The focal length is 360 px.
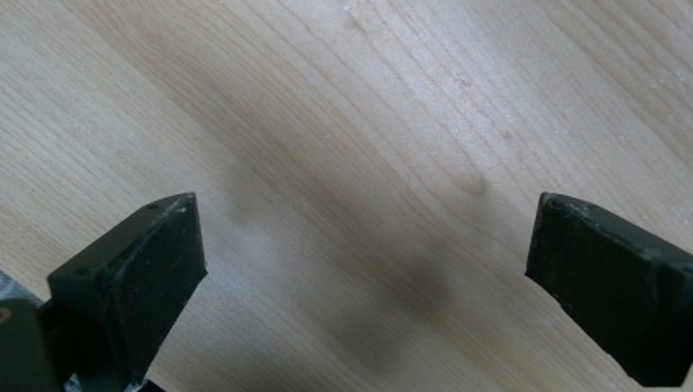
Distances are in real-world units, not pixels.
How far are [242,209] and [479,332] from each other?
8.6cm

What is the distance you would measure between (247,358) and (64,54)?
109 millimetres

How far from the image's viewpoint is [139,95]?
104 mm

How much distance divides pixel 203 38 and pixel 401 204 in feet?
0.25

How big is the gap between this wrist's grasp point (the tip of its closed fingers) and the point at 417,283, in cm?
2.6

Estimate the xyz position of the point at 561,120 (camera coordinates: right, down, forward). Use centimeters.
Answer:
(6.3, -2.2, 10.3)

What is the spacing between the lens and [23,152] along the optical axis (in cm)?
10.7

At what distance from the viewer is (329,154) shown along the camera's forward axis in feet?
0.35

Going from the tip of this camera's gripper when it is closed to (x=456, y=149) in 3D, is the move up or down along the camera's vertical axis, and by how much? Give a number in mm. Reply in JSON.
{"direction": "up", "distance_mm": 20}

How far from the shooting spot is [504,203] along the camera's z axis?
0.356 feet

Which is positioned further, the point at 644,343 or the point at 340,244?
the point at 340,244

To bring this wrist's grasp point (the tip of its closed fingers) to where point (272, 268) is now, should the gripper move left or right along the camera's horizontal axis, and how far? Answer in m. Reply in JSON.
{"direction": "left", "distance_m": 0.032}

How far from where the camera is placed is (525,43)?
10.0 cm

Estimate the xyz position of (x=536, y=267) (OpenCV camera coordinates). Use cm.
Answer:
(4.8, 1.8, 8.8)

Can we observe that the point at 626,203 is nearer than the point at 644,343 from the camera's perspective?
No

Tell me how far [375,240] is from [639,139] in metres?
0.08

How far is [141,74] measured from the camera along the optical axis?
0.10m

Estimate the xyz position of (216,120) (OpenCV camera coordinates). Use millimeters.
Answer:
(-38, -22, 105)

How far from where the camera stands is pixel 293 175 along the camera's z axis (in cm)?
10.8

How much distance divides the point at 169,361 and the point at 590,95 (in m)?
0.16

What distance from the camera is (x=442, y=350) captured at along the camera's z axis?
11.7cm

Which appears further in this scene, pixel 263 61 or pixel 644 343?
pixel 263 61

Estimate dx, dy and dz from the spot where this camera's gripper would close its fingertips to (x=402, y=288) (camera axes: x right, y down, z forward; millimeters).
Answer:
(9, 23, 1)

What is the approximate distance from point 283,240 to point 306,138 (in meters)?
0.03

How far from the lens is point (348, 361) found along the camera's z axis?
11.9 cm
